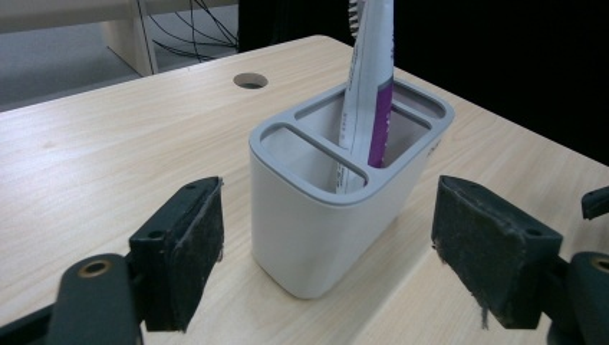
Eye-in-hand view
Q1. How far from the holder at column 338, row 216 is the tube at column 369, row 86 (centimeters)? Format: JSON
A1. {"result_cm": 10}

Q2. How far from pixel column 545, row 242 is pixel column 178, row 209 (centimeters)? Format: JSON
A2. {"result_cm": 8}

Q3. How far from pixel column 372, row 85 is pixel column 98, row 13 (centimeters)? Format: JSON
A3. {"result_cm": 152}

Q4. How far from pixel column 266, row 158 is pixel column 566, row 203 (centimeters)? Format: JSON
A4. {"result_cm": 36}

Q5. How much distance separates the camera from the tube at column 369, row 86 (centimeters)? Format: JSON
A5. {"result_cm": 20}

